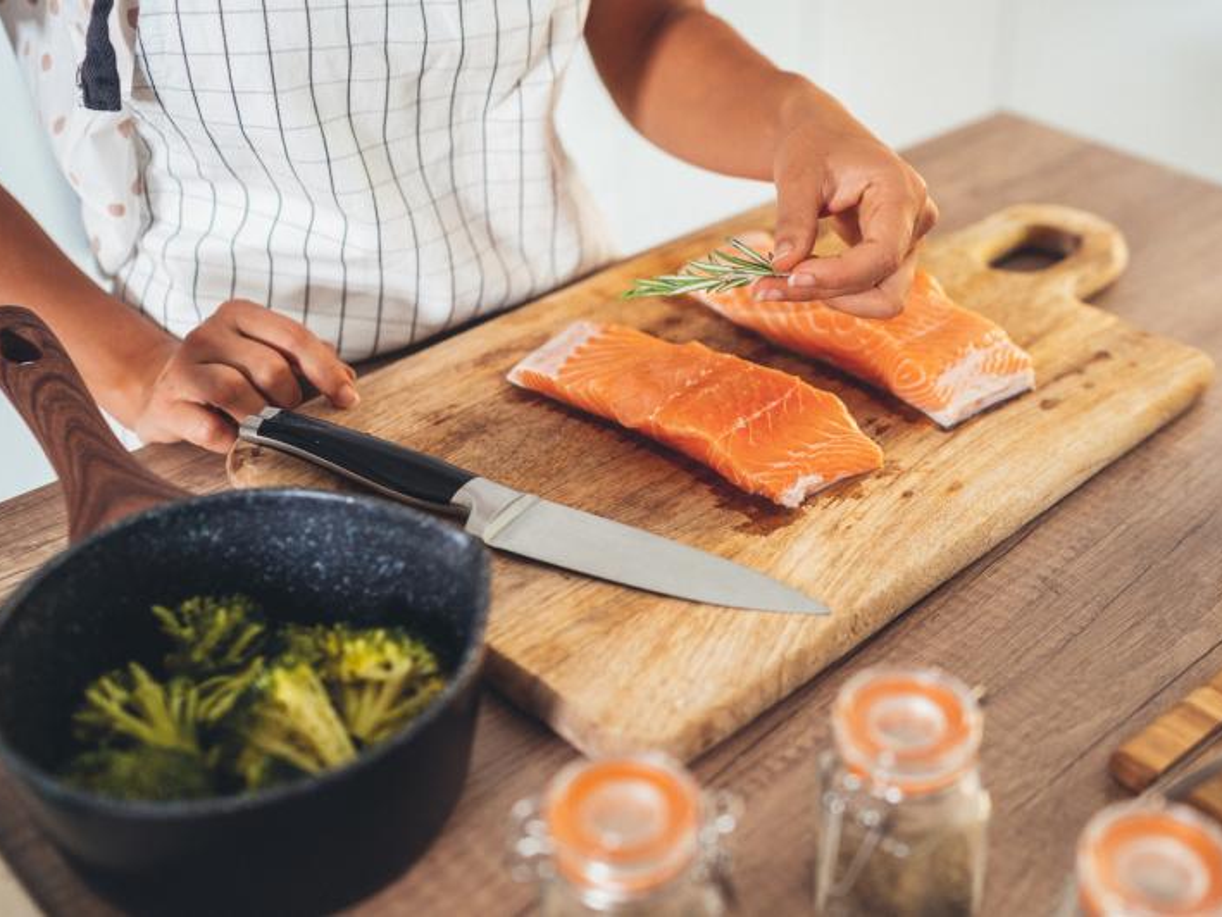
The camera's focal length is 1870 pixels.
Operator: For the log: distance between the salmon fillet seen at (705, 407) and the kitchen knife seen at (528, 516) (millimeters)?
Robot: 107
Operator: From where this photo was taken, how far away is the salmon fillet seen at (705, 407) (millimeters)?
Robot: 855
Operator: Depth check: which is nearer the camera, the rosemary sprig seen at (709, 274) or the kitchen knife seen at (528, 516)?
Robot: kitchen knife
